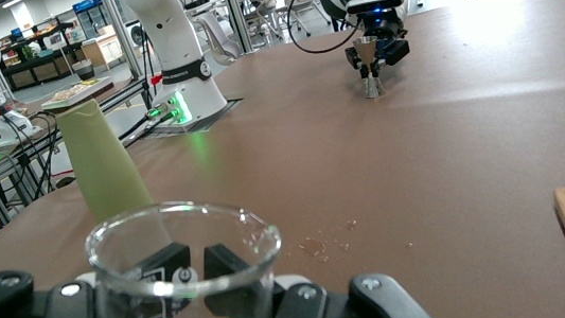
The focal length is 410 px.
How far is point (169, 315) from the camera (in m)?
0.10
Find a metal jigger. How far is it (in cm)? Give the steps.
Pixel: (366, 45)
Edge pixels: (364, 36), (371, 97)
Apparent span = √((371 - 364)² + (97 - 36)²) = 61 px
Real span ≈ 12.3 cm
Distance from the camera = focal length × real span / apparent span = 410 × 12.3 / 61 = 82.7 cm
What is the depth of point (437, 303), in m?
0.35
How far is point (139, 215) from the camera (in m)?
0.14
